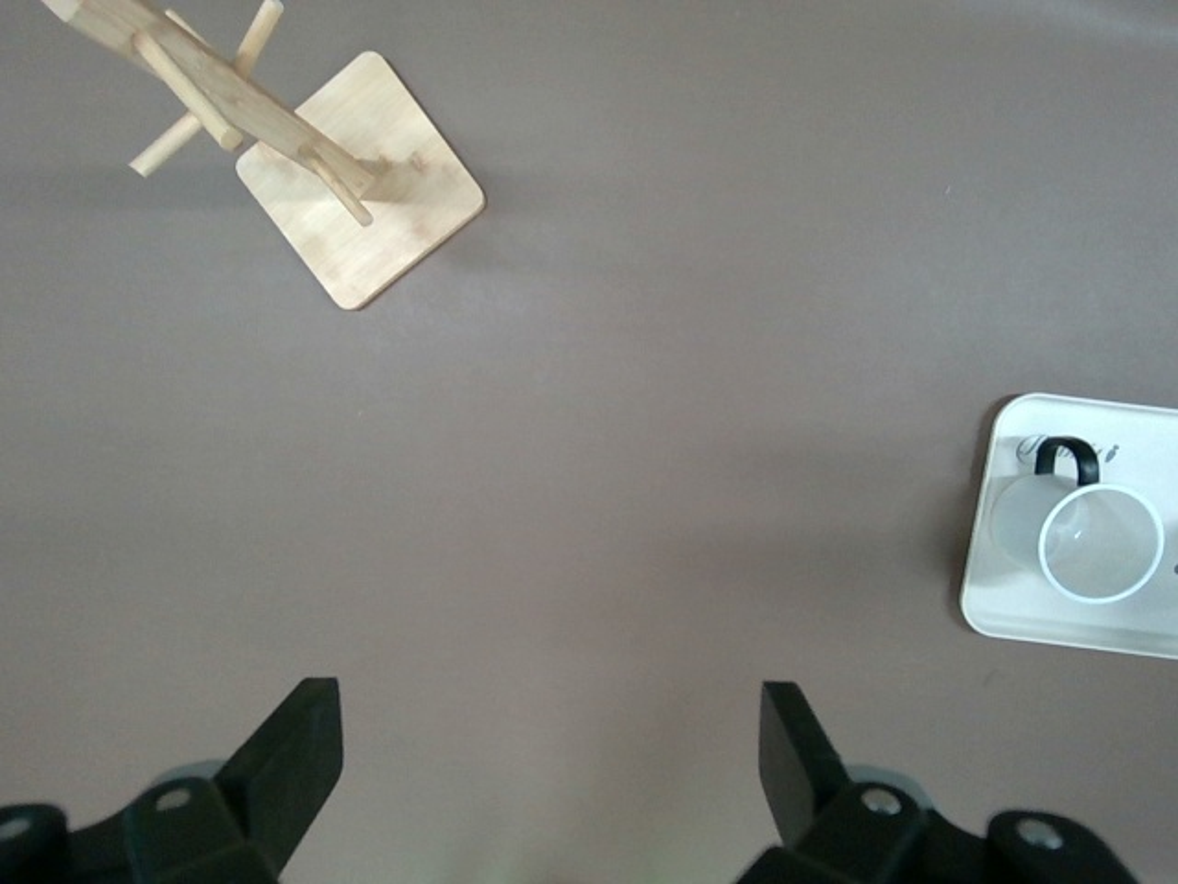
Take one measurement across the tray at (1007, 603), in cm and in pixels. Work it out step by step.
Real size ≈ 22.3 cm
Opposite edges: (1067, 645), (1096, 400)
Size in pixels = √((1096 - 1067)² + (645 - 400)²) = 247 px
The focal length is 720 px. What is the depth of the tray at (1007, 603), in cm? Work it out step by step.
Depth = focal length · real size / size in pixels = 720 · 22.3 / 247 = 65.0 cm
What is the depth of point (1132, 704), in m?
0.656
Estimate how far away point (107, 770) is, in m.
0.700
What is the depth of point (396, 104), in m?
0.603
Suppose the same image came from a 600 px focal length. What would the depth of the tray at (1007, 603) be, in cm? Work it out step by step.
Depth = focal length · real size / size in pixels = 600 · 22.3 / 247 = 54.2 cm
